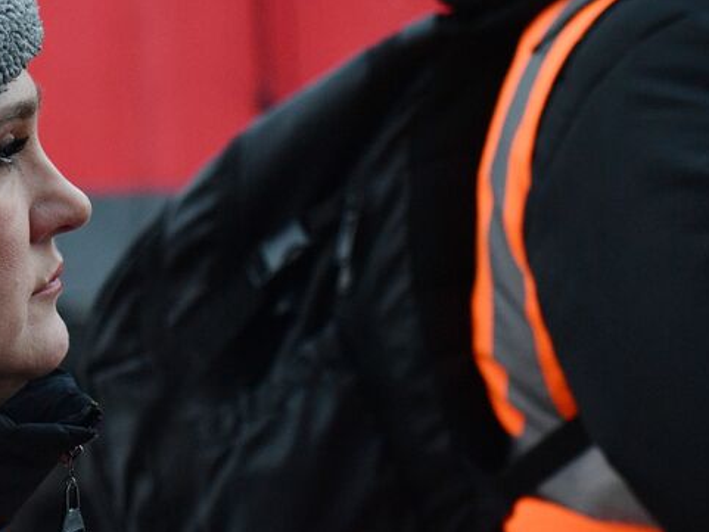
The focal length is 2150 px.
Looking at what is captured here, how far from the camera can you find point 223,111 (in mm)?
5499

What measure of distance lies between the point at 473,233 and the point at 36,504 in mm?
4177

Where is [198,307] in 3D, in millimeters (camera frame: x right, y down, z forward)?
(-158, 42, 2170)

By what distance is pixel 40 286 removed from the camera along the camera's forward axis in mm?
1452

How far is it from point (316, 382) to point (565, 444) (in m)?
0.28

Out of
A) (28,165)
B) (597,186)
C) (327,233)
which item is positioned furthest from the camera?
(327,233)

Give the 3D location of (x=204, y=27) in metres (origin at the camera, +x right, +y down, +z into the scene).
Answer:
(-0.38, -0.61, 5.49)

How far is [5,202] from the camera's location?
139 centimetres

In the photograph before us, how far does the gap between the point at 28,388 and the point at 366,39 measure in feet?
13.6

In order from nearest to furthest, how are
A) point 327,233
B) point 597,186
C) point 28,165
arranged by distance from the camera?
point 28,165 → point 597,186 → point 327,233

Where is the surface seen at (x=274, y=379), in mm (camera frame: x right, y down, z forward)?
(-77, 110, 2084)

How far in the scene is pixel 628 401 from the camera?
1732mm

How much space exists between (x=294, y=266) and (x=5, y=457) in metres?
0.83

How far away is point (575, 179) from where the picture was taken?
1789 mm

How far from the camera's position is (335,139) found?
6.98 feet

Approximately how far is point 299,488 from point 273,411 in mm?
87

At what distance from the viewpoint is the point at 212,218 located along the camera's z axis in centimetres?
218

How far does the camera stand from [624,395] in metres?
1.74

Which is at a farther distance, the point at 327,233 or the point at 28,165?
the point at 327,233

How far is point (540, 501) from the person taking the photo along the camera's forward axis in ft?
6.25

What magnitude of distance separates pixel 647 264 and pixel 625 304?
0.12ft

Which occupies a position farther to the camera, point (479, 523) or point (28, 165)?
point (479, 523)
